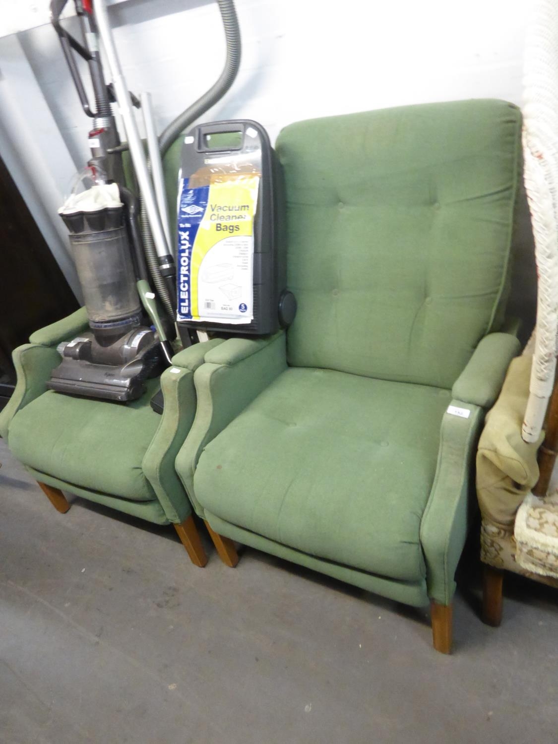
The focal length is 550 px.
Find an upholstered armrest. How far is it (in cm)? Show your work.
Location: (450, 499)
Endpoints: (435, 600), (462, 401)
Size in pixels = √((462 − 435)² + (600 − 401)²) = 201 px
Physical size ≈ 33.3 cm
Distance from the camera = focal length × physical size / size in pixels = 550 × 33.3 / 201 = 91.1 cm
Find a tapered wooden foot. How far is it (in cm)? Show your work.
Location: (492, 595)
Endpoints: (492, 566), (492, 626)
Size in pixels = 626 − 566 = 60 px
Physical size ≈ 11.5 cm
Distance from the camera = focal length × physical size / size in pixels = 550 × 11.5 / 60 = 105.4 cm
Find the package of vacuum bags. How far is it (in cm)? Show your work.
Location: (217, 248)
Endpoints: (213, 321), (220, 175)
Size in pixels = √((220 − 213)² + (321 − 175)²) = 146 px
Physical size ≈ 33.0 cm
Distance from the camera = focal length × physical size / size in pixels = 550 × 33.0 / 146 = 124.3 cm
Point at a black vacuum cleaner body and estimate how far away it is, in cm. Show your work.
Location: (230, 233)
Endpoints: (226, 122), (235, 334)
Size in pixels = √((235 − 226)² + (334 − 122)²) = 212 px
Physical size ≈ 47.7 cm
Distance from the camera = focal length × physical size / size in pixels = 550 × 47.7 / 212 = 123.8 cm
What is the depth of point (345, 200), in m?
1.255
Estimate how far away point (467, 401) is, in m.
0.932
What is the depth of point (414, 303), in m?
1.224
